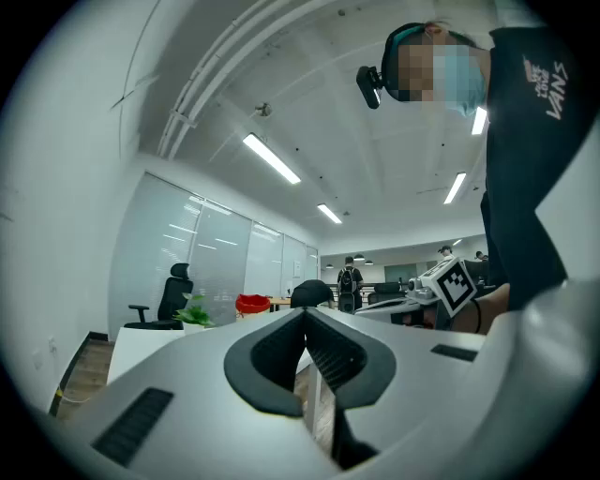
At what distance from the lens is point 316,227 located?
5.573 meters

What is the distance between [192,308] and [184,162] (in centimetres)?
262.3

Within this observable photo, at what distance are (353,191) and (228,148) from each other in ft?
11.532

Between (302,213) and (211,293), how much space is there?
3691 mm

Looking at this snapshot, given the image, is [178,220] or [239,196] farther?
[239,196]

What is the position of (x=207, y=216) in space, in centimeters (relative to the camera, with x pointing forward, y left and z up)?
(221.3, 164.3, 38.5)

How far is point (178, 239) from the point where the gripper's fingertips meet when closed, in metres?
2.505

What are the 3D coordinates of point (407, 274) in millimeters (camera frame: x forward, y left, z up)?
(5696, -5036, -1726)

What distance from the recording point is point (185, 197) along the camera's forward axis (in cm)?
190.2

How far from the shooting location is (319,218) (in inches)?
213.52

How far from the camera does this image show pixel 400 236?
4.482 m

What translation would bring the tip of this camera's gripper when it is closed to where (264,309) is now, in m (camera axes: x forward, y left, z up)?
(0.553, 0.193, -0.313)

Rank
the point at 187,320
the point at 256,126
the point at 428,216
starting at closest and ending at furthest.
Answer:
the point at 187,320 → the point at 256,126 → the point at 428,216

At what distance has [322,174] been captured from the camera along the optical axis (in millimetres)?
3455

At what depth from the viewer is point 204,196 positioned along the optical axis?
2.186m

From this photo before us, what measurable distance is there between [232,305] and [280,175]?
10.114 feet

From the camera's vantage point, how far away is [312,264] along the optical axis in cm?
484.2

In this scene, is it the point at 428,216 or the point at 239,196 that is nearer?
the point at 239,196

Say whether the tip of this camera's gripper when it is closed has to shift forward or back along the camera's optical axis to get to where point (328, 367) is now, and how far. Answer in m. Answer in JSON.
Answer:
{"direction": "back", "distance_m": 0.043}

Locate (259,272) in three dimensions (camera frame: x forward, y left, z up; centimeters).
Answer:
(294.9, 90.7, -74.6)

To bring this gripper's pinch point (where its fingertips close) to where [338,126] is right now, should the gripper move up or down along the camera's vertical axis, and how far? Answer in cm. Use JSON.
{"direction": "up", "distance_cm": 214.2}

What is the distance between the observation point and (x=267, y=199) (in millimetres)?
3539

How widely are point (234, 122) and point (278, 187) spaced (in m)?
2.002

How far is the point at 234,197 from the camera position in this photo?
9.014 ft

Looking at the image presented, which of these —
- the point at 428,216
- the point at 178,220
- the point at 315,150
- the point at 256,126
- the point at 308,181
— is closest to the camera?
the point at 178,220

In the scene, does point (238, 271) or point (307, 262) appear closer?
point (238, 271)

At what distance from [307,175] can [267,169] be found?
0.980m
